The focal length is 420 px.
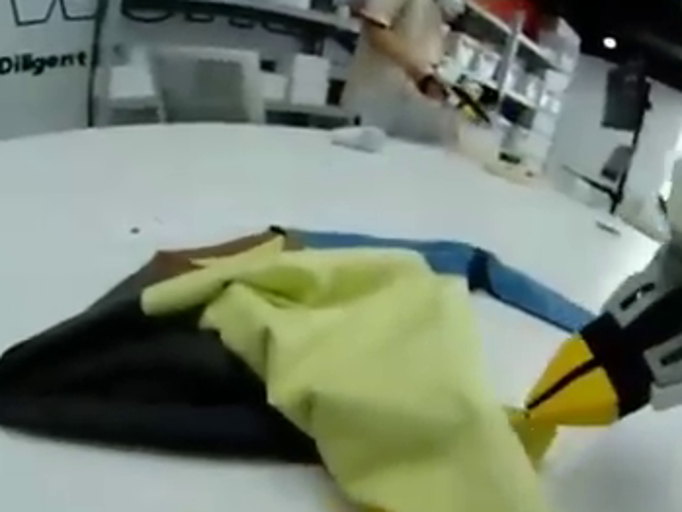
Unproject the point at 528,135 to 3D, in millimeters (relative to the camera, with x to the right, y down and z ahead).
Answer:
(2137, -1447, 4290)

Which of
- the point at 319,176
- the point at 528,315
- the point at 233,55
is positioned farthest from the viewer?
the point at 233,55

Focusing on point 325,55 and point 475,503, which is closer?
point 475,503

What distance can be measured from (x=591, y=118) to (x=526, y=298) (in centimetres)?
557.7

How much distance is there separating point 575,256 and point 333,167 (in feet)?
1.500

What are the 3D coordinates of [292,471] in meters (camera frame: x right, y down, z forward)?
(-0.021, 0.097, 0.169)

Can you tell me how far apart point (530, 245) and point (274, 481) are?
0.580m

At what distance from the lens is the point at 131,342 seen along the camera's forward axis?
0.184m

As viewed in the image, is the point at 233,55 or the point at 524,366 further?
the point at 233,55

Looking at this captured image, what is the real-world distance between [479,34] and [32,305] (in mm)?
4238

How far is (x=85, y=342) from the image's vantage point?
177 mm

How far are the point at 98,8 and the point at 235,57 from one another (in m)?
1.639

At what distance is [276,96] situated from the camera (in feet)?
7.450

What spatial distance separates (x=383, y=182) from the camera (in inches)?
27.80

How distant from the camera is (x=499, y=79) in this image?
322.5 centimetres

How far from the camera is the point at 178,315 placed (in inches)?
8.10

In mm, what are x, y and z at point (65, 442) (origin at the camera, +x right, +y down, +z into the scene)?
(-127, 81, 145)

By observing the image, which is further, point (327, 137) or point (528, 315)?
point (327, 137)

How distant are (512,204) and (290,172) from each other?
1.756ft

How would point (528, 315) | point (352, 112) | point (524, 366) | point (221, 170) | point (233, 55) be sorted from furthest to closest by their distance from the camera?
1. point (352, 112)
2. point (233, 55)
3. point (221, 170)
4. point (528, 315)
5. point (524, 366)

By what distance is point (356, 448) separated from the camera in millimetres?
156

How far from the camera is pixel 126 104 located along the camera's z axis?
5.356 feet

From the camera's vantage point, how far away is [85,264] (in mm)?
283
